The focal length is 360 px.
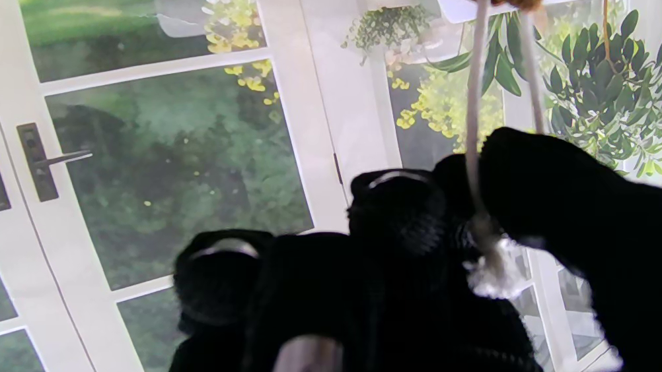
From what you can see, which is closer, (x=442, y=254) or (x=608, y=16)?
(x=442, y=254)

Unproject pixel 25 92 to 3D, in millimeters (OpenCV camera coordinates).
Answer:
(-282, -88, 363)

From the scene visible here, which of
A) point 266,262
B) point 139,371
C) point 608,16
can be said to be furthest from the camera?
point 608,16

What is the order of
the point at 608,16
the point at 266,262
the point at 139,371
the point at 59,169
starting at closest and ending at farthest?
the point at 266,262 < the point at 59,169 < the point at 139,371 < the point at 608,16

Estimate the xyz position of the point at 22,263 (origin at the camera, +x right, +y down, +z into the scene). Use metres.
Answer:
(-0.300, 0.075, 0.387)

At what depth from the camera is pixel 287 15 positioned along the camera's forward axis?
0.392 meters

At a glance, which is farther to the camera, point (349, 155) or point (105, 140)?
point (349, 155)

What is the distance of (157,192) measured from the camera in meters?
0.393

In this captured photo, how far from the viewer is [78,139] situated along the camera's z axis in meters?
0.374

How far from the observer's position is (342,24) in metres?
0.408

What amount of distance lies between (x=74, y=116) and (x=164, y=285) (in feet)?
0.623

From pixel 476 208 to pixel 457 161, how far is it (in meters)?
0.013

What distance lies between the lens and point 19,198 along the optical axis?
375 millimetres

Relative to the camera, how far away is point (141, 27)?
1.210ft

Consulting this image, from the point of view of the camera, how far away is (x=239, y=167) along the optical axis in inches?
16.04

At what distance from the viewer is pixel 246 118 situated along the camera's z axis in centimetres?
40.1

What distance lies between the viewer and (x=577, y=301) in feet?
1.832

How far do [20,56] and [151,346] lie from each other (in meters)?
0.314

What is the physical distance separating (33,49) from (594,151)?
0.733 metres

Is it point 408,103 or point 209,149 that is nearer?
point 209,149

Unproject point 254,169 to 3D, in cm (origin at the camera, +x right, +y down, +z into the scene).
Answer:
(-8.3, -1.9, 41.1)

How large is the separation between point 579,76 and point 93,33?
623 millimetres

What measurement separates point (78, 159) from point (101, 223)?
67 mm
